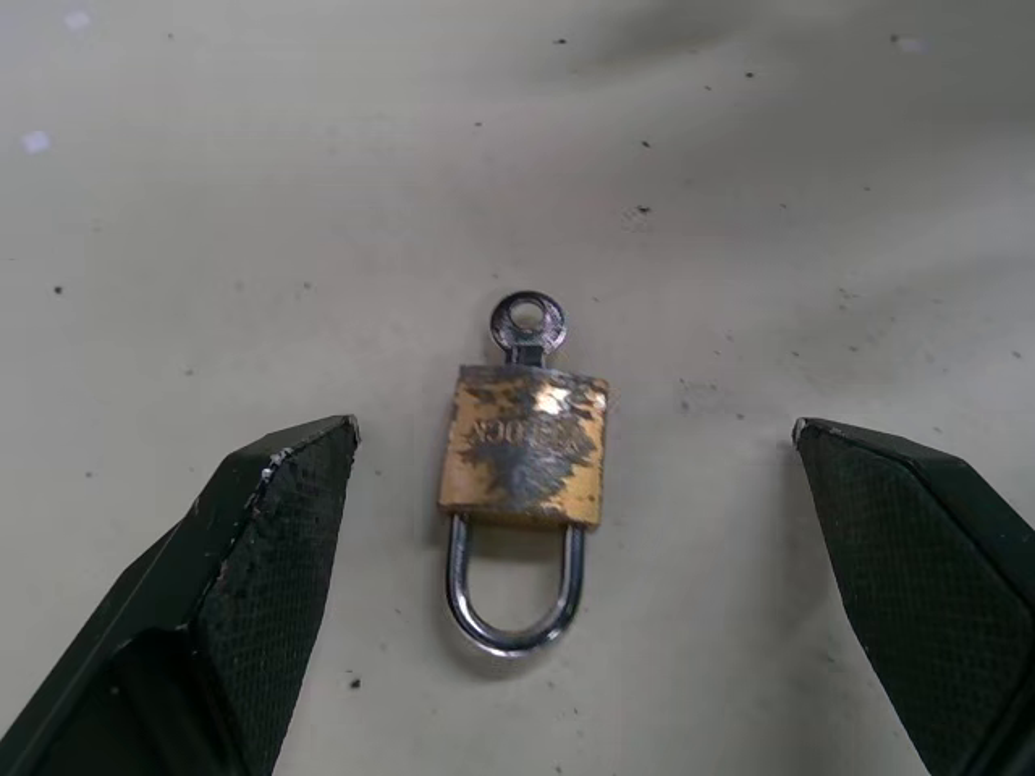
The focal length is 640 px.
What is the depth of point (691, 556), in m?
0.097
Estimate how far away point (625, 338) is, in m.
0.112
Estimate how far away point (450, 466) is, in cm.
9.7
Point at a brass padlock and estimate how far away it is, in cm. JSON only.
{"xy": [523, 468], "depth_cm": 9.4}
